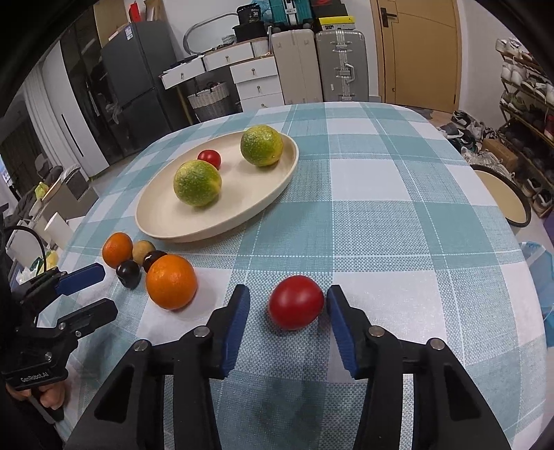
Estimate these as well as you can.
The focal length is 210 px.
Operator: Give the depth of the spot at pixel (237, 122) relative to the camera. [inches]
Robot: 16
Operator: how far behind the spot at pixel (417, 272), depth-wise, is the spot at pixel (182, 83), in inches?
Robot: 49
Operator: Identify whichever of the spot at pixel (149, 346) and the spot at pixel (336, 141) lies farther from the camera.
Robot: spot at pixel (336, 141)
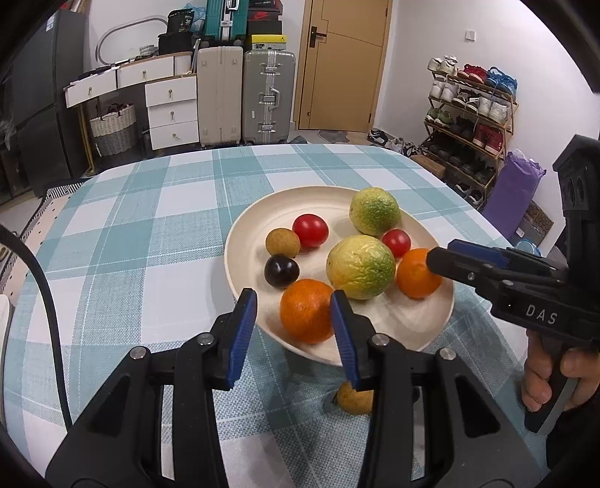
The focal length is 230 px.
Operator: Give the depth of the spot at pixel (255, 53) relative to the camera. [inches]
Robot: 49
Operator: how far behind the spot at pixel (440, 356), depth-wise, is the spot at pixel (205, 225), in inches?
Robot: 8
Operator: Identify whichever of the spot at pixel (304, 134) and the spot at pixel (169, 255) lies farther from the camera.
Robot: spot at pixel (304, 134)
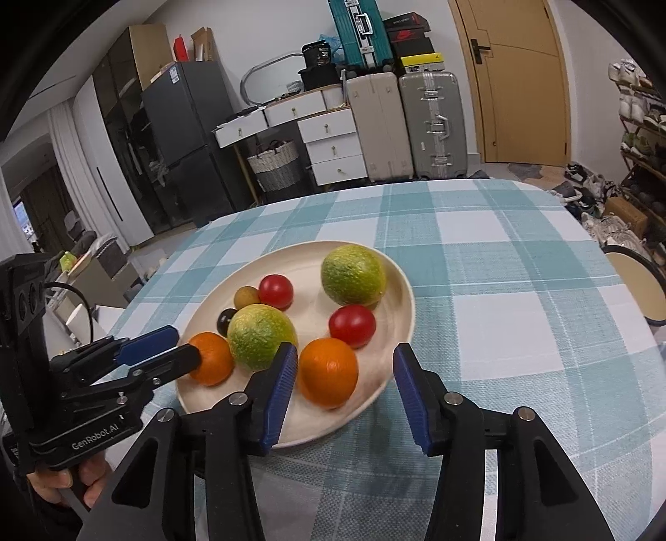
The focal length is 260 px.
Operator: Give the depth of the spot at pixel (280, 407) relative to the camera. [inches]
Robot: 3
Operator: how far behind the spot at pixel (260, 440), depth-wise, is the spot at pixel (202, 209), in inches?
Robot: 71
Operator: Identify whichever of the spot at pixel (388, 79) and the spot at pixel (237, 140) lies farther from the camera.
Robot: spot at pixel (237, 140)
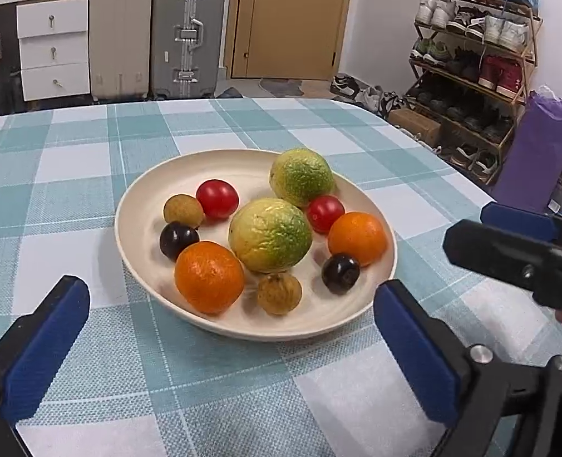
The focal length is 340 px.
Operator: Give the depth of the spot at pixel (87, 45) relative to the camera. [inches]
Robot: 54
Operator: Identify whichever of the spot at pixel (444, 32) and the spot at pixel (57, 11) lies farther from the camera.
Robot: spot at pixel (444, 32)
